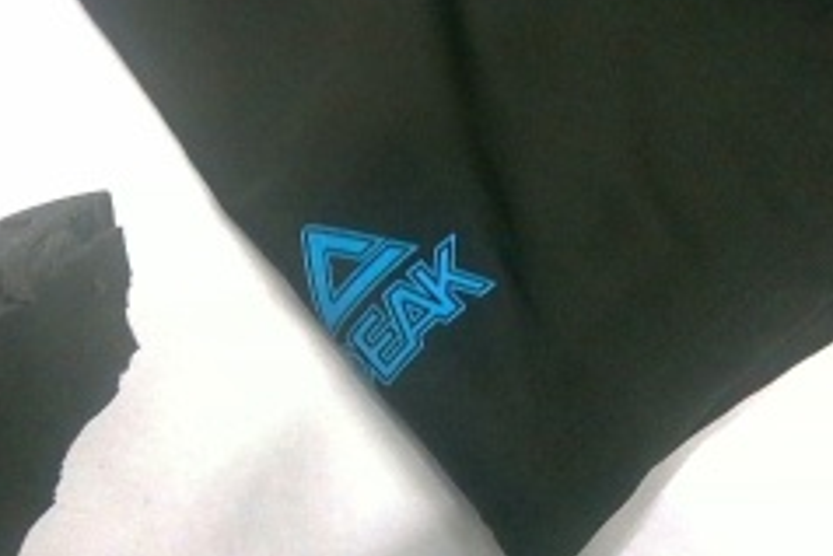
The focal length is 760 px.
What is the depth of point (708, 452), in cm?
13.4
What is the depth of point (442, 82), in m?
0.161
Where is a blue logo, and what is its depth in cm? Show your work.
Position in the image: (351, 260)
Edges: (341, 229), (432, 326)
Apparent size = sqrt((432 - 341)^2 + (326 - 229)^2) = 133 px
True size: about 2.5 cm
Depth = focal length * true size / apparent size = 760 * 2.5 / 133 = 14.3 cm
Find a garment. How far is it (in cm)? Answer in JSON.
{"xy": [572, 36], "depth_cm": 17.3}
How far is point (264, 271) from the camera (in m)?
0.139
